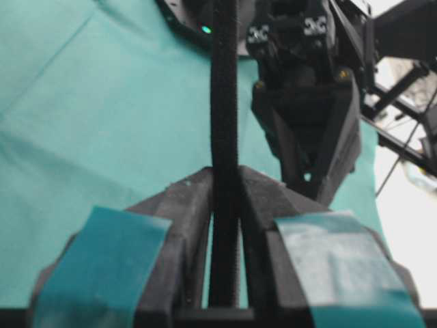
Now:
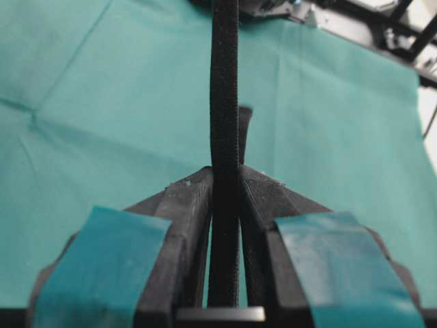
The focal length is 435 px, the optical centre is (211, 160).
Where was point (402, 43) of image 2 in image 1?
[367, 100]
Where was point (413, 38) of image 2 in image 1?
[377, 96]
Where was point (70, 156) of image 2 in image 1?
[25, 174]
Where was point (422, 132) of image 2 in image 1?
[375, 191]
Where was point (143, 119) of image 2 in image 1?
[108, 144]
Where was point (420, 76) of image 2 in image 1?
[378, 134]
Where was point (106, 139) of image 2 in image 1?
[66, 160]
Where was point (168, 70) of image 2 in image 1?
[139, 96]
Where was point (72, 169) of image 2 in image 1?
[26, 189]
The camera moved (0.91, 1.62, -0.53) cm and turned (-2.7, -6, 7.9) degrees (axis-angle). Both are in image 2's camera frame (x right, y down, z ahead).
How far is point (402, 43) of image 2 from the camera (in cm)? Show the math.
Same point in image 1: (367, 100)
Lens distortion: small
Corrected for the turn = (367, 100) rotated by (2.7, 6, -7.9) degrees = (410, 51)
Shift in x = 410 - 402 = 8 px, too small to triangulate
Depth by eye ≈ 77.8 cm
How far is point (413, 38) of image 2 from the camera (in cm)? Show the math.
Same point in image 1: (377, 96)
Lens distortion: small
Corrected for the turn = (377, 96) rotated by (2.7, 6, -7.9) degrees = (421, 45)
Shift in x = 421 - 413 = 8 px, too small to triangulate
Depth by eye ≈ 82.1 cm
